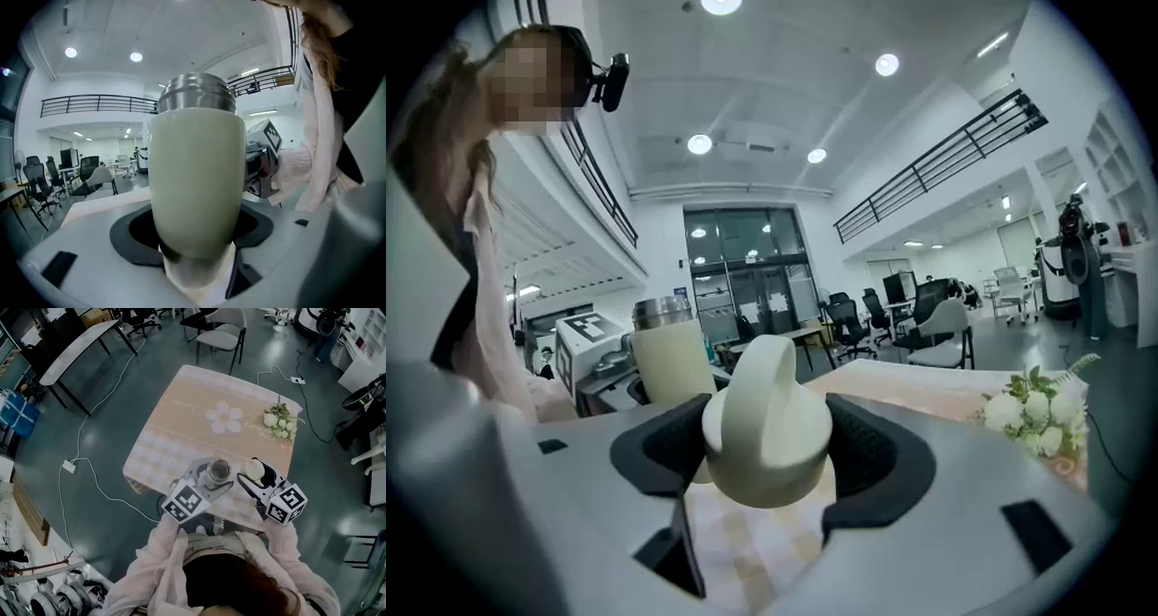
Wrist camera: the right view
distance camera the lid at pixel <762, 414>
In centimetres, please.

7.7 centimetres

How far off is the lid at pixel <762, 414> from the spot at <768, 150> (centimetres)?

493.0 centimetres

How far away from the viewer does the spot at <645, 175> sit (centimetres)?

354.5 centimetres

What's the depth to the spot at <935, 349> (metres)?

1.190 metres

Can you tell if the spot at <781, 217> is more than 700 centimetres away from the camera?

no

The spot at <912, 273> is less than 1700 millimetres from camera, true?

no

